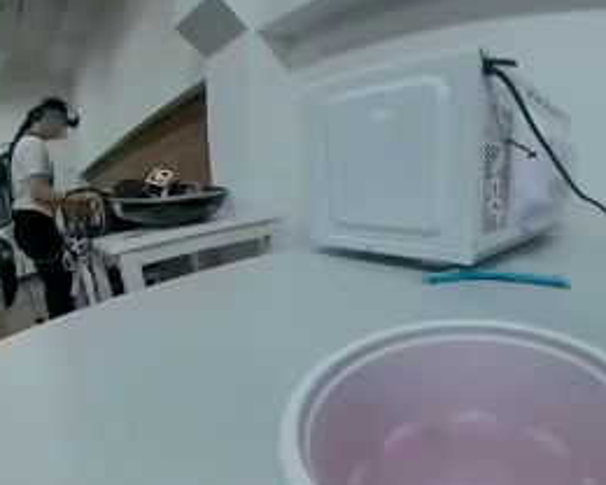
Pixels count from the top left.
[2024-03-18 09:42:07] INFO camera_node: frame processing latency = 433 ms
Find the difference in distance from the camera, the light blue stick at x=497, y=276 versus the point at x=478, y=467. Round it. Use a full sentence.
The camera's distance to the light blue stick at x=497, y=276 is greater than its distance to the point at x=478, y=467 by 11 inches.
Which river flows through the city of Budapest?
The Danube flows through Budapest.
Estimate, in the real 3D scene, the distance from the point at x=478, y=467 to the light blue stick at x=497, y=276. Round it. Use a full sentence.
The real-world distance between the point at x=478, y=467 and the light blue stick at x=497, y=276 is approximately 13 inches.
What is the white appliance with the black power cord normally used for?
It is normally used for heating or cooking food.
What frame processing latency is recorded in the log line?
433 ms
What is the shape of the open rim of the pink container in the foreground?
Round
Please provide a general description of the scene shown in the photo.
The photo shows an indoor room in which a white microwave, a thin blue item and a pinkish container with a pale rim rest on a light-coloured table. In the background on the left, a person wearing a headset stands beside a white table that holds a large, wide basin with dark items in it.
